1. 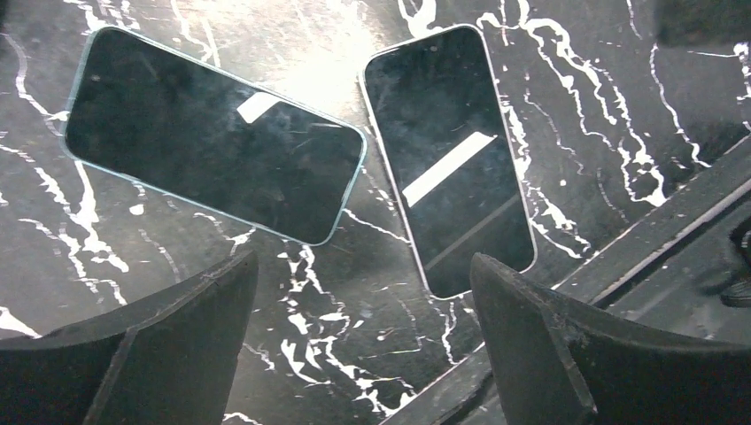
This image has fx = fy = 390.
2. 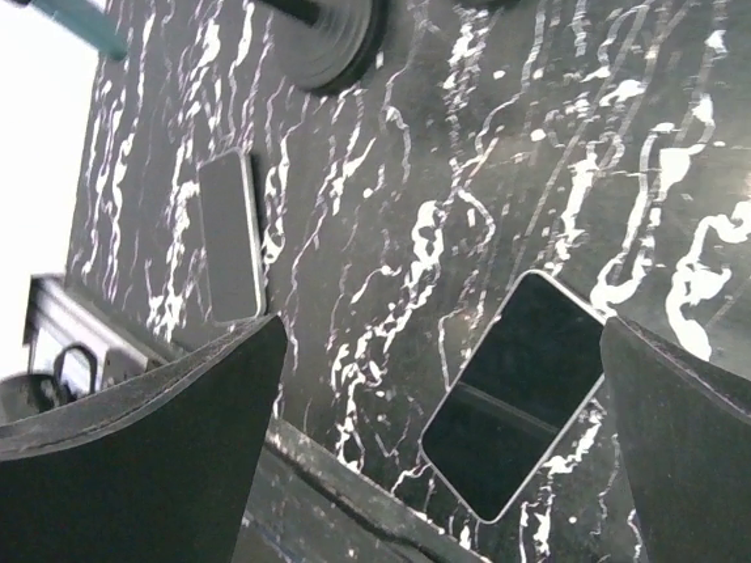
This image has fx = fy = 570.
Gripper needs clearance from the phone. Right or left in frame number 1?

right

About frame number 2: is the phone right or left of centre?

right

